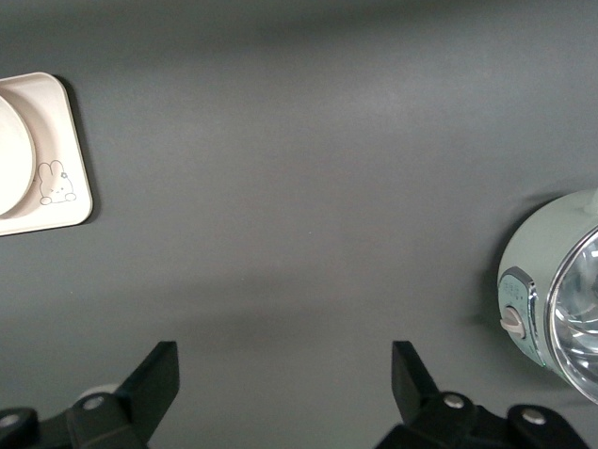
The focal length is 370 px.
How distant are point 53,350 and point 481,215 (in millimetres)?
706

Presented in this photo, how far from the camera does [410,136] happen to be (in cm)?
49.9

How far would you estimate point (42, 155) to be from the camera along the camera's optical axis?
54.7 cm

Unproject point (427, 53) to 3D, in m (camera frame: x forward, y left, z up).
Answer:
(0.479, -0.170, 0.227)

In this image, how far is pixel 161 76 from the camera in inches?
20.25

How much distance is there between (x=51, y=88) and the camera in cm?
52.7

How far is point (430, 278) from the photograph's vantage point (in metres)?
0.53

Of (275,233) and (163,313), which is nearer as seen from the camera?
(275,233)

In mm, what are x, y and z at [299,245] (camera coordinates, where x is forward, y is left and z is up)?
(538, -1, -31)

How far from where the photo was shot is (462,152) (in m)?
0.50

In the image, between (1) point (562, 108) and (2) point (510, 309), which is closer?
(2) point (510, 309)

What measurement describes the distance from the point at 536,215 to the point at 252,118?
40.1cm

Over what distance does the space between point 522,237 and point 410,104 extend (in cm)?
22.9

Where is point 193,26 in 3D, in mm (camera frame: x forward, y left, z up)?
(500, 145, 272)

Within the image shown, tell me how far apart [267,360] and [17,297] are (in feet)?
1.38

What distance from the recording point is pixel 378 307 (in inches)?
21.39

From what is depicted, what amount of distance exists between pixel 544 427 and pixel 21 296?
2.358 feet

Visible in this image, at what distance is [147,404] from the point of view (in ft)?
0.41

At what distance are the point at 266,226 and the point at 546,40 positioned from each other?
1.462 ft

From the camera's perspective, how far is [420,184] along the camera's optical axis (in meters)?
0.51

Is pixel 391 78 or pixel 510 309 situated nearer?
pixel 510 309

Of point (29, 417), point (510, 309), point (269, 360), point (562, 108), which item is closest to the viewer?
point (29, 417)

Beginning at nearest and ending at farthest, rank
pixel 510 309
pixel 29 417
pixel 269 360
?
pixel 29 417 → pixel 510 309 → pixel 269 360
